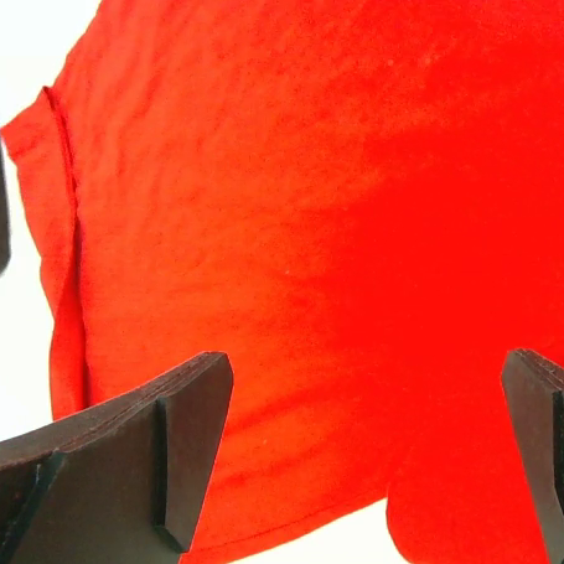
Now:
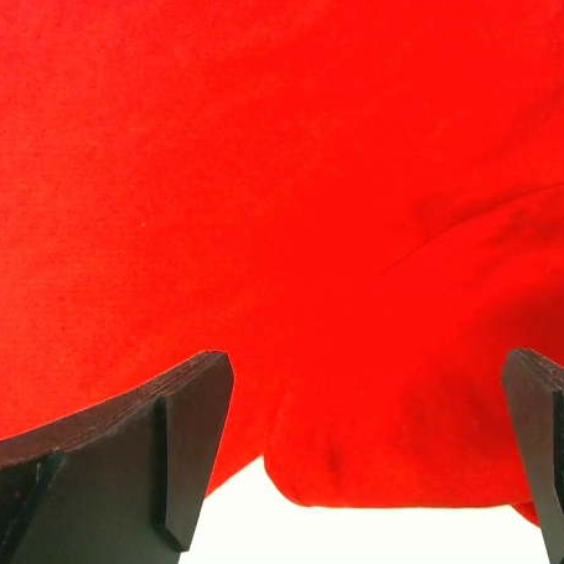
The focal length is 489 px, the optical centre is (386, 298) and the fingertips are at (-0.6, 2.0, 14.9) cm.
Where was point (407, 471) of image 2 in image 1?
[527, 549]
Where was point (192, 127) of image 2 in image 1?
[346, 192]
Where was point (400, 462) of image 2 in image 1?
[519, 539]
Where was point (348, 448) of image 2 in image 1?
[465, 516]
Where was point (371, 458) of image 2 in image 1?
[487, 529]
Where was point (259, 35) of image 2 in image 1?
[427, 119]
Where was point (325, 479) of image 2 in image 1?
[438, 542]
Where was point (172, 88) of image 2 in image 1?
[333, 153]
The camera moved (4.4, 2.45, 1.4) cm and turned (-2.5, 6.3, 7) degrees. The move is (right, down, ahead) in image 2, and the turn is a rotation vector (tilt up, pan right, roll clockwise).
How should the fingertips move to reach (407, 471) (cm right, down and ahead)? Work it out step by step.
Same point in image 1: (527, 549)
Lens distortion: small
With the camera's turn undone = (527, 549) rotated by (2.5, -6.3, -7) degrees = (495, 501)
Shift in x = 495 - 407 = 88 px
Pixels from centre = 495 - 386 = 109 px
Depth = (focal length * move right - pixels from centre * move ahead) / shift = (489 * 4.4 - 109 * 1.4) / 88 = (2151.6 - 152.6) / 88 = 1999 / 88 = 22.7 cm
Right of the camera = (x - centre x) * depth / focal length = (407 - 386) * 22.7 / 489 = 1.0 cm
Down from the camera = (y - centre y) * depth / focal length = (471 - 298) * 22.7 / 489 = 8.0 cm
Offset = (right, down, depth) - fingertips = (1.0, 8.0, 22.7) - (-0.6, 2.0, 14.9) = (1.6, 6.0, 7.8) cm
Is that point where the fingertips would close? no
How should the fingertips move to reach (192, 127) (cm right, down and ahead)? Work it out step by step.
Same point in image 1: (346, 192)
Lens distortion: small
With the camera's turn undone = (346, 192) rotated by (2.5, -6.3, -7) degrees = (276, 177)
Shift in x = 276 - 192 = 84 px
Pixels from centre = 276 - 386 = -110 px
Depth = (focal length * move right - pixels from centre * move ahead) / shift = (489 * 4.4 - (-110) * 1.4) / 84 = (2151.6 - (-154)) / 84 = 2305.6 / 84 = 27.4 cm
Right of the camera ~ -11.0 cm
Down from the camera ~ -9.7 cm
Offset = (right, down, depth) - fingertips = (-11.0, -9.7, 27.4) - (-0.6, 2.0, 14.9) = (-10.4, -11.7, 12.5) cm
Is that point where the fingertips would close? no
